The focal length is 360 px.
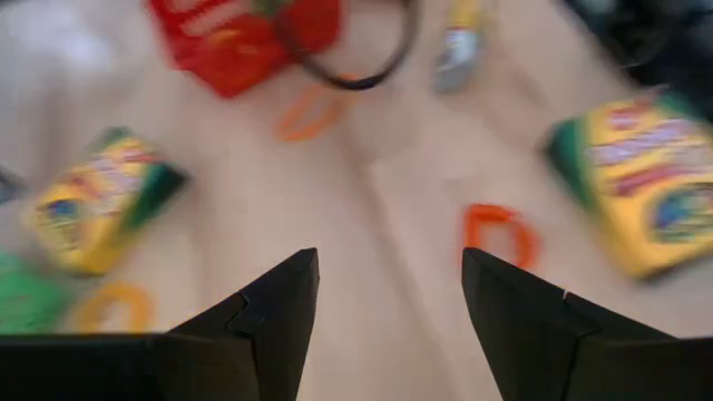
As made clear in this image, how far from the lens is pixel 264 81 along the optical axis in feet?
1.039

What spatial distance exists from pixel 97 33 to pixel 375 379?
0.451 meters

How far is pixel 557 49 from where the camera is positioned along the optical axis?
277mm

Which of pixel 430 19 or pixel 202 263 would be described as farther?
pixel 430 19

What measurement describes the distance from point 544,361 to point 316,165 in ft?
0.730

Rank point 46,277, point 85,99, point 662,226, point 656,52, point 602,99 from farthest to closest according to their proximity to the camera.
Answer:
1. point 85,99
2. point 46,277
3. point 602,99
4. point 656,52
5. point 662,226

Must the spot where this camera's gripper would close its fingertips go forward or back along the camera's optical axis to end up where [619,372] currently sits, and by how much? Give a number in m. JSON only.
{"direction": "back", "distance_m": 0.059}

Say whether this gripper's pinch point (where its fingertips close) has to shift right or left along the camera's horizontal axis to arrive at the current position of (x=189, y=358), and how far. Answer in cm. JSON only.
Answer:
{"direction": "left", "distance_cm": 3.0}

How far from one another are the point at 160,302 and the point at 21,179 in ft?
0.663

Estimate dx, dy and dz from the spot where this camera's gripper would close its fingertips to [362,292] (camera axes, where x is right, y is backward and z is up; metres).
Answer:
(-0.008, -0.118, -0.037)

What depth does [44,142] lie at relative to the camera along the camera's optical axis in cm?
33.6

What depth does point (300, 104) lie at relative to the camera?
0.299 metres

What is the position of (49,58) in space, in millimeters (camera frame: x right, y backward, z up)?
(-336, -388, 158)

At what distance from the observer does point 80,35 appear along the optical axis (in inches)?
15.54

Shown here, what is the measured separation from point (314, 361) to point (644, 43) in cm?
29.1

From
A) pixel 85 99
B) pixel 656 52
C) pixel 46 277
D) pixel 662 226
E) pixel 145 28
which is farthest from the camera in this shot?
pixel 145 28

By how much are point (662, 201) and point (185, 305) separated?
0.296 metres

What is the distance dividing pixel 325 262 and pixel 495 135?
0.148 metres

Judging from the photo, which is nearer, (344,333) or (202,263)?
(344,333)

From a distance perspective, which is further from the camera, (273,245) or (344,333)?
(273,245)

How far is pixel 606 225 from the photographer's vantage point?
20.5 centimetres

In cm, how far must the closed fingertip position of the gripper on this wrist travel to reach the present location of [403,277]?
12.1

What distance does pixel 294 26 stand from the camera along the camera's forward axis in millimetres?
288

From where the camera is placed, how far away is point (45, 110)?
13.94 inches

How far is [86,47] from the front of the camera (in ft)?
1.262

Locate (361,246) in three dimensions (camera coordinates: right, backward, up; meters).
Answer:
(0.001, -0.240, -0.028)

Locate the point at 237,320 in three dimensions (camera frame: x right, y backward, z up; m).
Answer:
(-0.022, -0.064, -0.021)
